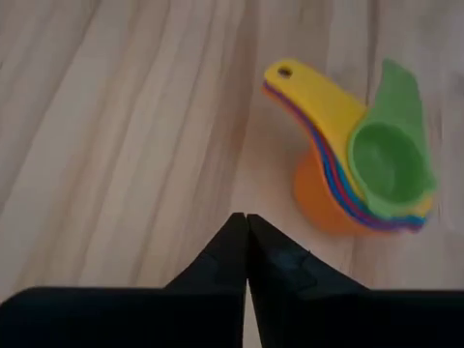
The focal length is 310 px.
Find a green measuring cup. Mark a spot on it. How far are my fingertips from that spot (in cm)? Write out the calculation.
Where the fingertips would meet: at (251, 231), depth ≈ 11.0 cm
Green measuring cup: at (389, 150), depth ≈ 20.9 cm
Forward = object depth - fingertip depth = 20.9 - 11.0 = 9.9 cm
Right of the fingertips ≈ 10.2 cm
Down from the fingertips ≈ -3.7 cm
Distance = √(forward² + right² + down²) = √(9.9² + 10.2² + (-3.7)²) = 14.7 cm
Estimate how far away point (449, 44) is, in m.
0.36
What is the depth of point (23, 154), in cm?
20.5
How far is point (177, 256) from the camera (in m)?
0.21
